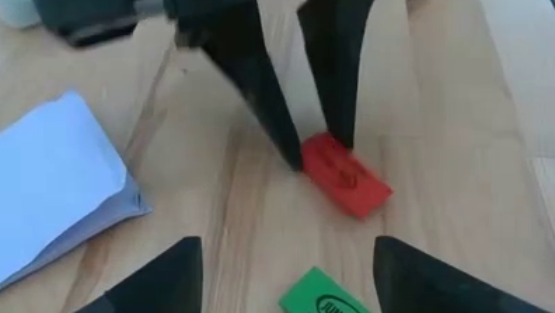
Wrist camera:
Input: need distance the surface at [288, 230] to the surface at [394, 24]
Use inches.
Output: 6.4
Input: Quick check: how far is the surface at [286, 170] from the surface at [552, 201] in inches?
Output: 4.4
Input: Check whether the surface at [38, 82] lies at a greater depth than the surface at [286, 170]. True or false?
Output: true
Input: From the viewpoint of this shot, is the surface at [484, 225] under 3 inches away? True or false?
Output: false
Input: Could you check which is nearer to the camera, the surface at [394, 24] or the surface at [168, 4]?
Output: surface at [168, 4]
Input: Find the distance between the surface at [552, 201] and the camera. Use inches.
Output: 7.7
Input: Let me know the depth of the surface at [288, 230]. Use inches.
Output: 7.2
